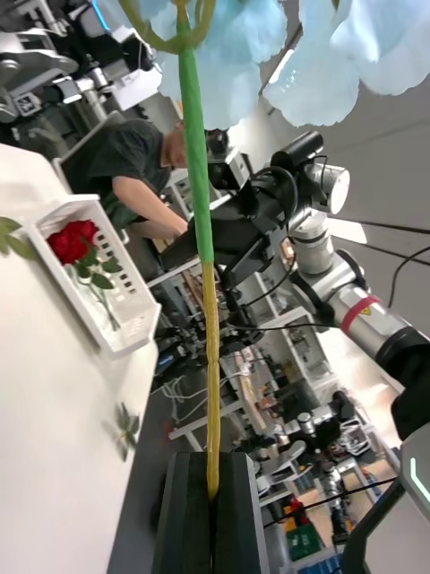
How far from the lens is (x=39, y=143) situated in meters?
2.983

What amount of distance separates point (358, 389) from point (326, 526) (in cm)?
188.4

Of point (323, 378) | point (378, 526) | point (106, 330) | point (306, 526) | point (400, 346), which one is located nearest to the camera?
point (378, 526)

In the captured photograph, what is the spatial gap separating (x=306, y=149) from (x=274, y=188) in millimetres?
93

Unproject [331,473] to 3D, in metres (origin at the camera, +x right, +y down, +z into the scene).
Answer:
(0.793, 1.248, 2.324)

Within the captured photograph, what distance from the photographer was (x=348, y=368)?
528.7cm

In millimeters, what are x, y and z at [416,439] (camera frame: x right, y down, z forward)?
(242, 181, 415)

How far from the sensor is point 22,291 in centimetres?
63.4

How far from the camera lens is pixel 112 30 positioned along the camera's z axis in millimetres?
1843

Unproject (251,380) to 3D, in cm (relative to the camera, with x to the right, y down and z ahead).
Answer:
(38.2, 93.5, 351.2)

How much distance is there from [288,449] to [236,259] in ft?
7.432

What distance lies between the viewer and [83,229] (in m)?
0.886

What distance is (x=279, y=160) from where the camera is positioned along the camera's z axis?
47.2cm

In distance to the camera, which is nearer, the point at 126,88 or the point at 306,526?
the point at 126,88

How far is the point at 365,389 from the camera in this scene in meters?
5.257

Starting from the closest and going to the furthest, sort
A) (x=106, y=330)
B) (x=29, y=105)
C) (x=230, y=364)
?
(x=106, y=330)
(x=29, y=105)
(x=230, y=364)

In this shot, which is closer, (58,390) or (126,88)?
(58,390)

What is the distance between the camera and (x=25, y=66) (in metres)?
1.804

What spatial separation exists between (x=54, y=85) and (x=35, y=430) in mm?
1857

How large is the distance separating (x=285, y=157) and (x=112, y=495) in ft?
2.016

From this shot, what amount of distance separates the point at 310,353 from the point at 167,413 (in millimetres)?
2992

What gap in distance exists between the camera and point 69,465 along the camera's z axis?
538mm

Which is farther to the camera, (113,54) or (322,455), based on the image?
(322,455)
